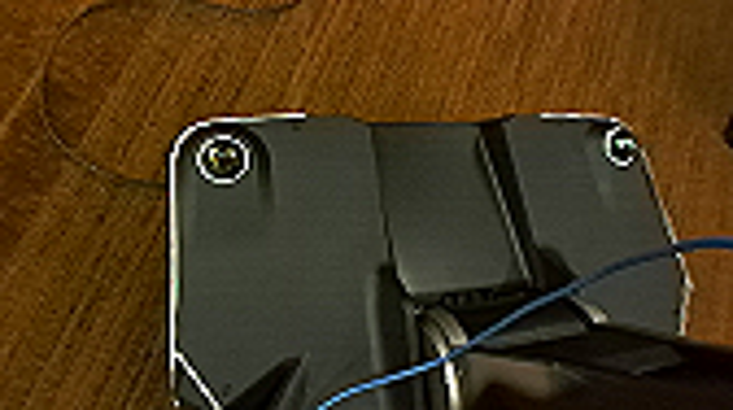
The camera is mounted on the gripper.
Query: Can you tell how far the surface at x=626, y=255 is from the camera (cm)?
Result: 53.6 cm or so.
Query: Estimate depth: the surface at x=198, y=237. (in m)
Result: 0.403 m from the camera.
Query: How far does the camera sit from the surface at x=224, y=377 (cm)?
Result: 37.8 cm or so.
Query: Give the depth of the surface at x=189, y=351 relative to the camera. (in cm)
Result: I'd estimate 37.9 cm.
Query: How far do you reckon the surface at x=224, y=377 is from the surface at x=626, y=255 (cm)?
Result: Just about 52.1 cm.
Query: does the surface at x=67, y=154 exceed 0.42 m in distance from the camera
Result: yes
